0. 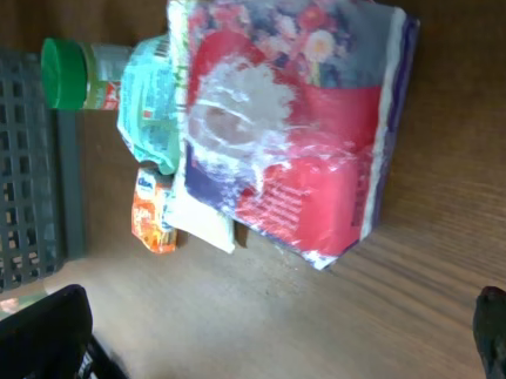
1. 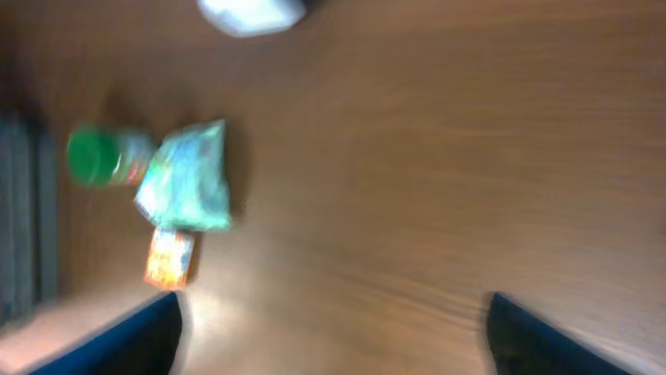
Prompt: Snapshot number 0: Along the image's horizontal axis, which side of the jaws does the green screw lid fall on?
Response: Left

